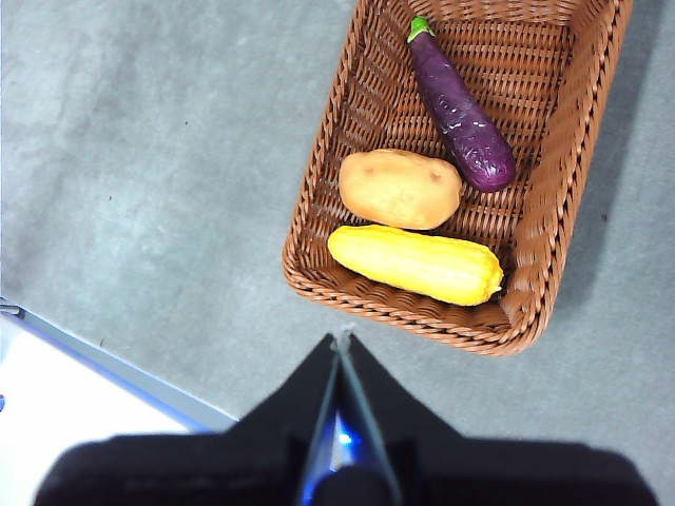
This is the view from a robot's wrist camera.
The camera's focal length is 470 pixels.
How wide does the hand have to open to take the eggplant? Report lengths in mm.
around 32mm
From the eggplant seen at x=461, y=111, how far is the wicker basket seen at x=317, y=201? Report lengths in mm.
around 126mm
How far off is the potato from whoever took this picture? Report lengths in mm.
around 333mm
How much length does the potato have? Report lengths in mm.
around 91mm
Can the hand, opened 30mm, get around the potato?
no
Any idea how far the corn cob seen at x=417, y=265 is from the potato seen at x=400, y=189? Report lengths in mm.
around 55mm
